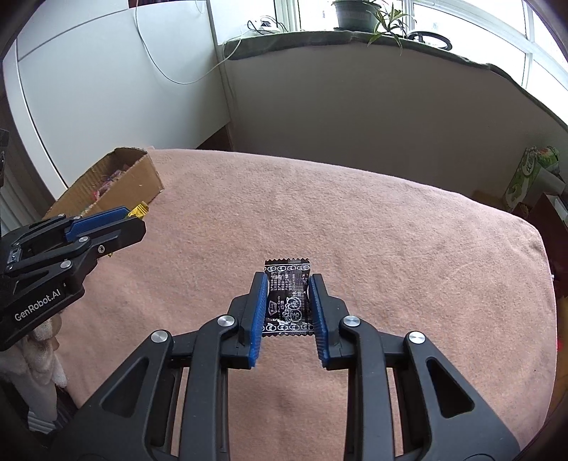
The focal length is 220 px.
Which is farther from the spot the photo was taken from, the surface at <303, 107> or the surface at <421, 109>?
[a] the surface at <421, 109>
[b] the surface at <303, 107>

b

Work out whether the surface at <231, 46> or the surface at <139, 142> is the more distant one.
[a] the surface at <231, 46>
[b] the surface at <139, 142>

a

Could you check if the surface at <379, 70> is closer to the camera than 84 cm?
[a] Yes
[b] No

a

